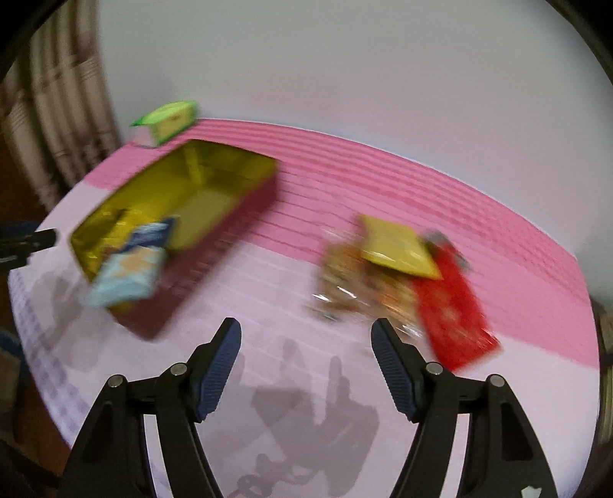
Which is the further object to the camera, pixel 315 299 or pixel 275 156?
pixel 275 156

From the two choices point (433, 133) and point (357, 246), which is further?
point (433, 133)

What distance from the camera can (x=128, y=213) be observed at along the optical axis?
9.74 inches

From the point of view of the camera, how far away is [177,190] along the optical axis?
0.293 metres

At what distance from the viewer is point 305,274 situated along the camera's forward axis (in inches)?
8.88

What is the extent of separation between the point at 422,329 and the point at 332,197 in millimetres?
191

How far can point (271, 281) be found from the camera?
0.720 feet

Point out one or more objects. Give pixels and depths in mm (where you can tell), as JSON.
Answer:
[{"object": "gold-lined tin", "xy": [215, 179], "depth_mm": 306}, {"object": "yellow sachet", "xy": [394, 245], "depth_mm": 206}, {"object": "clear nut bag", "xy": [345, 279]}, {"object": "green tissue box", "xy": [168, 118], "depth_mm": 365}, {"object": "red packet", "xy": [452, 310], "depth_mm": 178}, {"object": "blue cracker pack", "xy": [130, 268], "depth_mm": 149}]

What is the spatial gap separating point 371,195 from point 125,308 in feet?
1.004

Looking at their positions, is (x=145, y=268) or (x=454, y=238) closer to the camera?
(x=145, y=268)

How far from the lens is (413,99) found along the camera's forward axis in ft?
0.983

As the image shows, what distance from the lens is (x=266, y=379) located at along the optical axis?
16.7 cm

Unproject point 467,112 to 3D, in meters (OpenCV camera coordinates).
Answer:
(0.274, -0.249, 0.268)

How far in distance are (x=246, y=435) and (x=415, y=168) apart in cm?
44.3

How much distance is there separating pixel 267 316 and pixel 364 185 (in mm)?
227

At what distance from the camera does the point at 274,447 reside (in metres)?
0.134

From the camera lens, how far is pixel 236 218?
21.6cm

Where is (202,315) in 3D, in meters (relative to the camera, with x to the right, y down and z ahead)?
(-0.093, 0.050, 0.194)
